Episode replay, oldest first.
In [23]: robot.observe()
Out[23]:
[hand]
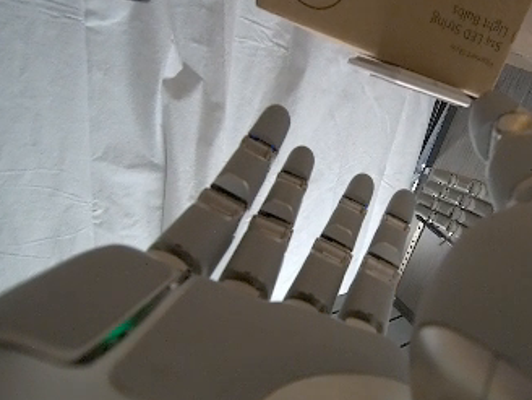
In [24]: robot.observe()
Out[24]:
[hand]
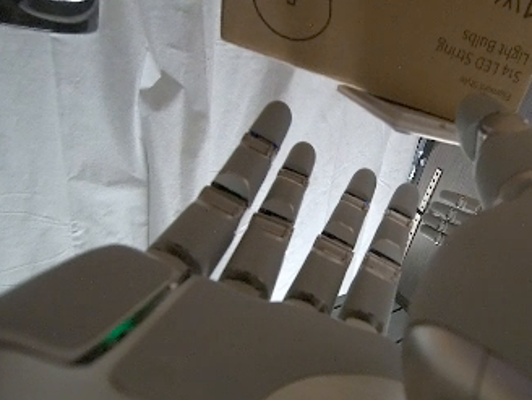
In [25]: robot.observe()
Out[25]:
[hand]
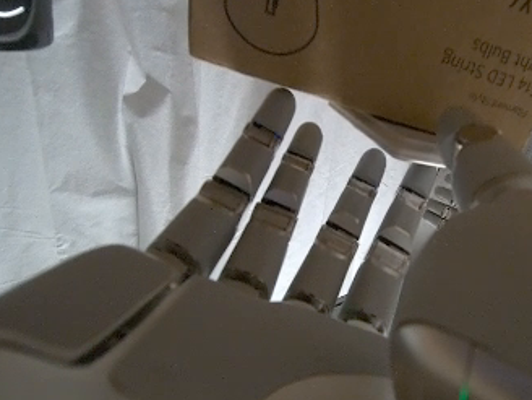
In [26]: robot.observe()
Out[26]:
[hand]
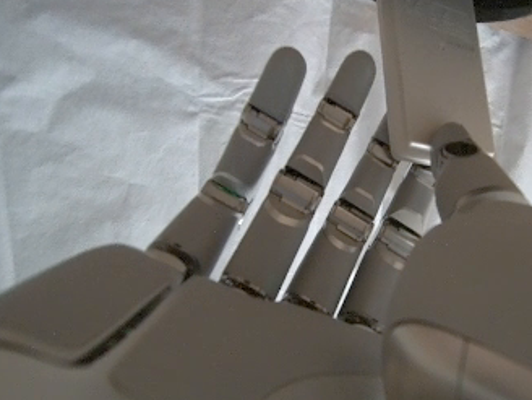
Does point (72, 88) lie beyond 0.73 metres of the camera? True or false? False.
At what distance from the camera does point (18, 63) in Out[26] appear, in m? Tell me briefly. 0.495 metres, roughly.
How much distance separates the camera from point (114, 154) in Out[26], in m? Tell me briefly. 0.529 metres or so.
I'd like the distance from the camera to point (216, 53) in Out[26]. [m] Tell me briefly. Looks like 0.505 metres.
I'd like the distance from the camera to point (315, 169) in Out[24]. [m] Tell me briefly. Estimated at 0.928 metres.
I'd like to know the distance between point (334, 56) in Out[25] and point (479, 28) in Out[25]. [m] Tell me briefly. About 0.058 metres, straight-line.
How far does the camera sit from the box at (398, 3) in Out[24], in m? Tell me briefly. 0.155 metres, roughly.
